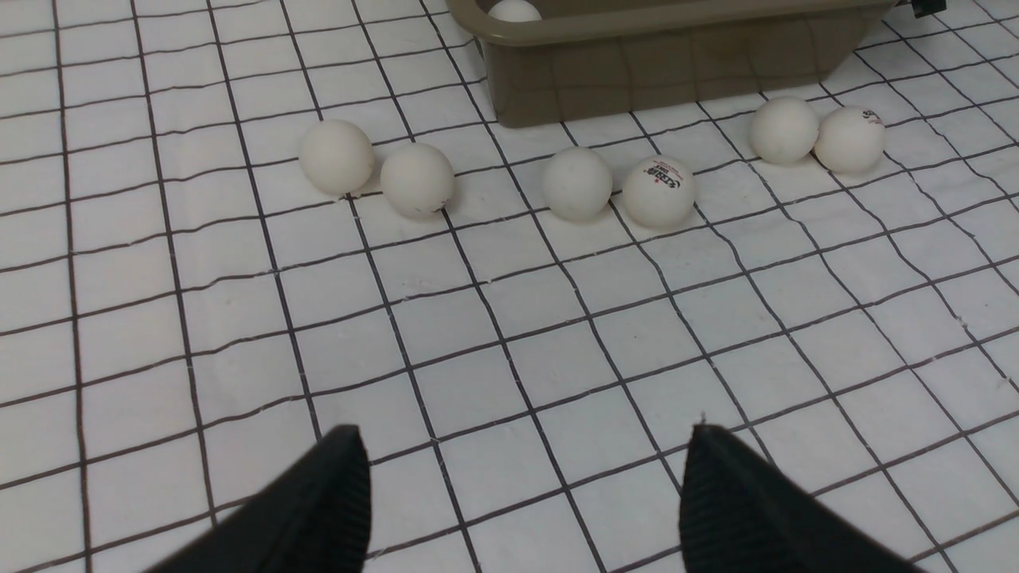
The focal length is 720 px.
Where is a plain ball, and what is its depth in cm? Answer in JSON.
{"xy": [334, 153], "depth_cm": 39.2}
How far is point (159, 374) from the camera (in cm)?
33.7
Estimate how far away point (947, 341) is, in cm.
39.1
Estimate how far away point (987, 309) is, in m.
0.41
